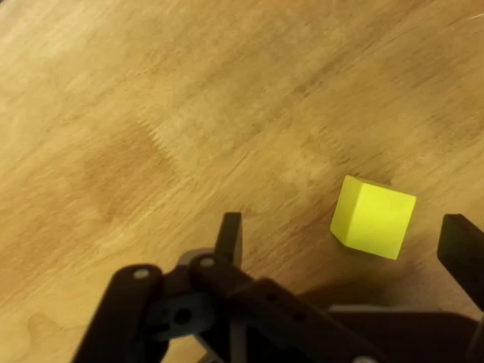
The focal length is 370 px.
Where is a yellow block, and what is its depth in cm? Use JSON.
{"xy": [372, 213], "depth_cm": 18.5}
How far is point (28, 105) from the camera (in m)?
0.221
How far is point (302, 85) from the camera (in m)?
0.207
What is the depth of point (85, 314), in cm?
23.6
